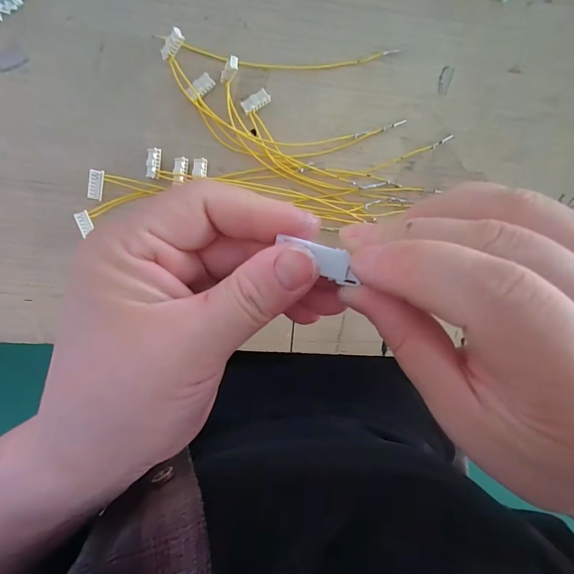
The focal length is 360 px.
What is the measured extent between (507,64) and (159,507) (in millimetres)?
355

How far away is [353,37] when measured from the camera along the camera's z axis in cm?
24.6

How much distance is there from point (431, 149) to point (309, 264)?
0.657 feet

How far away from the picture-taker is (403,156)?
10.15 inches

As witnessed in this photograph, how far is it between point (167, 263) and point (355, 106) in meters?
0.201

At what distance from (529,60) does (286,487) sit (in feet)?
1.086

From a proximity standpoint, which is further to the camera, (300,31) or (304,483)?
(300,31)

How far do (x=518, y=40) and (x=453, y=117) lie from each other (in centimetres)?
7.2

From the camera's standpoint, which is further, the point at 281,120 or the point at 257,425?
the point at 257,425

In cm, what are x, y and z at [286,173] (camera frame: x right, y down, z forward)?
(-0.1, -8.0, 25.3)

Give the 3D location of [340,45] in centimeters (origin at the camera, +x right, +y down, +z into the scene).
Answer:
(3.7, -16.7, 24.7)

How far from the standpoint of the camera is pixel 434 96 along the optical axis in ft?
0.844

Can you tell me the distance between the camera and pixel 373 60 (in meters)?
0.250

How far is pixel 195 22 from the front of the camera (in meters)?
0.237

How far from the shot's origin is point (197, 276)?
5.06 inches

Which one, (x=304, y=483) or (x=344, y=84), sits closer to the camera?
(x=304, y=483)

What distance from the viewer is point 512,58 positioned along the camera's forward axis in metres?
0.259

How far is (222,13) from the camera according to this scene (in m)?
0.238

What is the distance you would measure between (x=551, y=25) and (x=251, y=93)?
221 millimetres

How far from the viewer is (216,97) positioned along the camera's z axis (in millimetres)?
242

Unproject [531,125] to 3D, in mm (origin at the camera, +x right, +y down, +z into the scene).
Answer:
(180, -119, 263)
